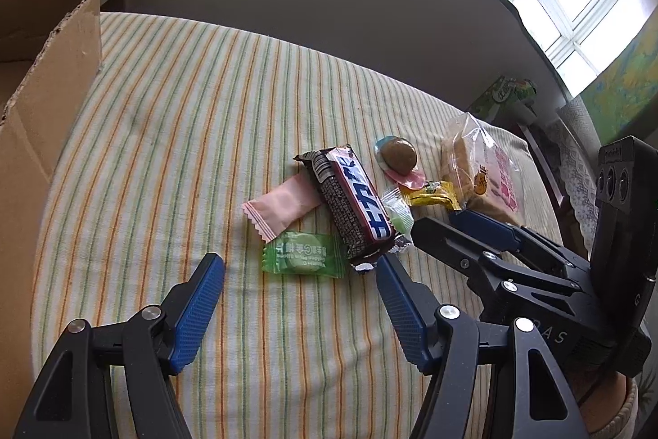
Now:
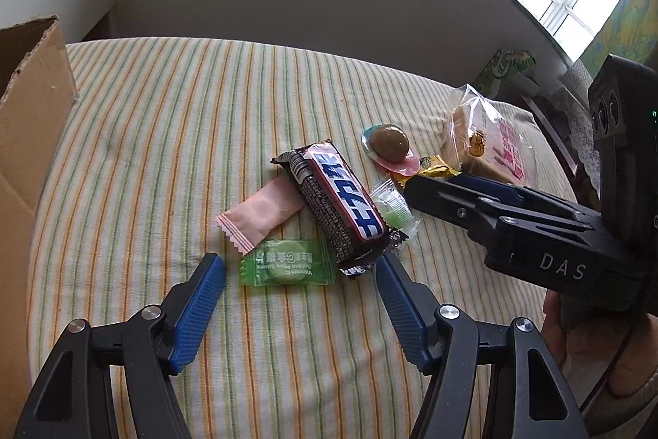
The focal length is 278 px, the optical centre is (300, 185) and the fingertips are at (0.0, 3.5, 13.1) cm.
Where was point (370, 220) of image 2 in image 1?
[381, 223]
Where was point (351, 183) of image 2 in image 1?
[367, 187]
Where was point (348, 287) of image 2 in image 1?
[354, 281]
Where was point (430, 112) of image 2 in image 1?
[435, 130]
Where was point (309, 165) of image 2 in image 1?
[332, 167]
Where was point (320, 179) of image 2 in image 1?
[341, 180]
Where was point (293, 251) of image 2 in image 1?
[310, 244]
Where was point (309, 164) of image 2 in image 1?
[332, 165]
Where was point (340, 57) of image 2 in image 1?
[358, 67]
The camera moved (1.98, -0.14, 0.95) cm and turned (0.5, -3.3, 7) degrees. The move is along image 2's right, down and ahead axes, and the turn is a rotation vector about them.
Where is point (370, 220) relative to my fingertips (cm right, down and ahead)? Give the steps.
In image 1: (381, 223)
Lens distortion: small
With the camera's turn undone = (381, 223) rotated by (-0.5, 3.3, -7) degrees = (403, 215)
Shift in x = 403 - 370 = 33 px
Pixels from centre = 403 - 300 = 103 px
Depth = (focal length * move right - pixels from centre * move ahead) / shift = (278 * 1.98 - 103 * 0.95) / 33 = (550.44 - 97.85) / 33 = 452.59 / 33 = 13.7 cm
Right of the camera ~ 3.6 cm
Down from the camera ~ 1.8 cm
Offset = (right, down, depth) - fingertips = (3.6, 1.8, 13.7) - (0.0, 3.5, 13.1) = (3.6, -1.7, 0.6) cm
Between the fingers? maybe
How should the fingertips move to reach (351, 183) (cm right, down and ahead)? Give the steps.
In image 1: (367, 187)
Lens distortion: small
With the camera's turn undone = (367, 187) rotated by (-0.5, 3.3, -7) degrees = (384, 180)
Shift in x = 384 - 351 = 33 px
Pixels from centre = 384 - 300 = 84 px
Depth = (focal length * move right - pixels from centre * move ahead) / shift = (278 * 1.98 - 84 * 0.95) / 33 = (550.44 - 79.8) / 33 = 470.64 / 33 = 14.3 cm
Right of the camera = (x - centre x) * depth / focal length = (351 - 300) * 14.3 / 278 = 2.6 cm
Down from the camera = (y - centre y) * depth / focal length = (183 - 185) * 14.3 / 278 = -0.1 cm
Offset = (right, down, depth) - fingertips = (2.6, -0.1, 14.3) - (0.0, 3.5, 13.1) = (2.6, -3.6, 1.2) cm
Between the fingers? no
